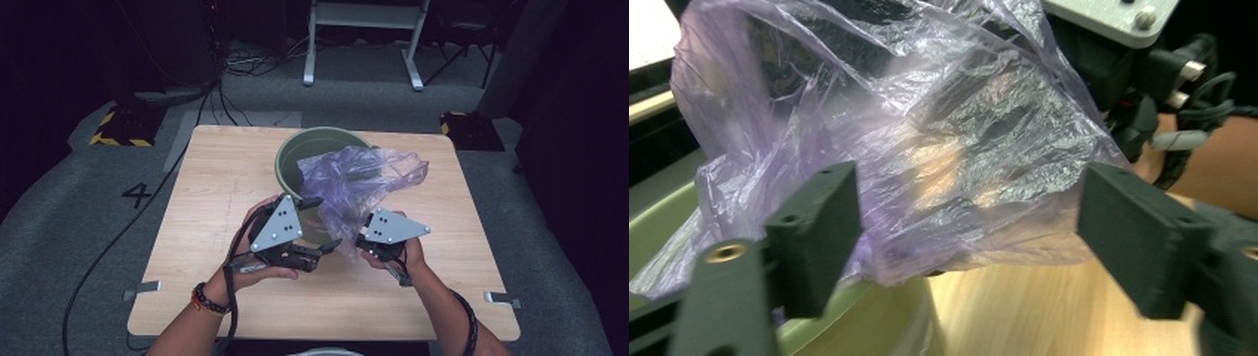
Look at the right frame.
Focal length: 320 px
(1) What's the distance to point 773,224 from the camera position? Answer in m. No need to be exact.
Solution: The camera is 0.06 m from point 773,224.
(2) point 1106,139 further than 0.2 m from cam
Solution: Nope
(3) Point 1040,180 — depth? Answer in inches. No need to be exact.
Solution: Around 4 in.
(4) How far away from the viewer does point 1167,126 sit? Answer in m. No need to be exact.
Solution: Maybe 0.16 m.
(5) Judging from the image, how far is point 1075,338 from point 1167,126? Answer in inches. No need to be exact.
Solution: 8 in or so.
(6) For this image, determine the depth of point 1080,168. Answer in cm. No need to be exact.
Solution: The camera is 10 cm from point 1080,168.
